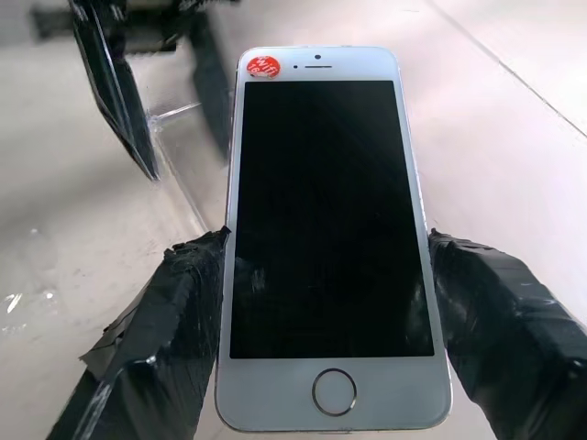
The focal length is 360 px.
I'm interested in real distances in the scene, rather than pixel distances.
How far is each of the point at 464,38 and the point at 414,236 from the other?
0.232 metres

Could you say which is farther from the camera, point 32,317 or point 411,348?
point 32,317

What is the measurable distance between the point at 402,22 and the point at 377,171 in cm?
21.5

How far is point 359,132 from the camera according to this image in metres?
0.112

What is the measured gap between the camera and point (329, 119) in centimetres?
11.4

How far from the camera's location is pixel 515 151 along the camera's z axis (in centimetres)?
20.8

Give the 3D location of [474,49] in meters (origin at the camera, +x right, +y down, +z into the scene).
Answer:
(0.132, -0.121, 0.254)

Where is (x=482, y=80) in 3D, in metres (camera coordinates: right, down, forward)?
(0.129, -0.093, 0.238)

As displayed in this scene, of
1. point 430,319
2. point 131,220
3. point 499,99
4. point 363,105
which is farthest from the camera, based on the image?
point 499,99

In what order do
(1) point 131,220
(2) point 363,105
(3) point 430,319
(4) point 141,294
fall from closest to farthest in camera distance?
(4) point 141,294 → (3) point 430,319 → (2) point 363,105 → (1) point 131,220

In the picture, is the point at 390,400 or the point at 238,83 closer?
the point at 390,400

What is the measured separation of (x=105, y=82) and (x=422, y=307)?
136mm

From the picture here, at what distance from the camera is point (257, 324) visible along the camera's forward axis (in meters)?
0.089

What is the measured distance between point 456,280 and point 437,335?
14mm

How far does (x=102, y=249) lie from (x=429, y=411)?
0.519ft

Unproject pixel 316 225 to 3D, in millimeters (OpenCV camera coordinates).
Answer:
(8, 1, 100)

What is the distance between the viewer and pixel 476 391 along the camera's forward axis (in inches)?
2.90

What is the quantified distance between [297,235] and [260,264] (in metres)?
0.013

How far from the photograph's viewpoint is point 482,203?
0.189m

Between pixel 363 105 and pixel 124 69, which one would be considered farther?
pixel 124 69

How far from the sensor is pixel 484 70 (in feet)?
0.798

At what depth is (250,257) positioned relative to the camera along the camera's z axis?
97 millimetres

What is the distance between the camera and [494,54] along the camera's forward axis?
25.2cm
